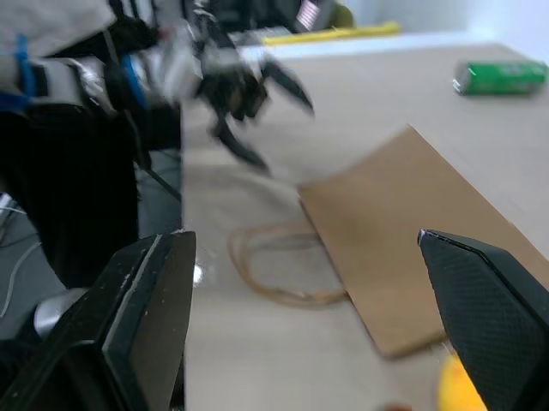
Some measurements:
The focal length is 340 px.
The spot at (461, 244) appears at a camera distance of 8.2 cm.
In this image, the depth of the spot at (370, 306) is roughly 27.1 cm.
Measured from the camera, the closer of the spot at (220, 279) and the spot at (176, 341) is the spot at (176, 341).
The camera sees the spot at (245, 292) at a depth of 30.5 cm.
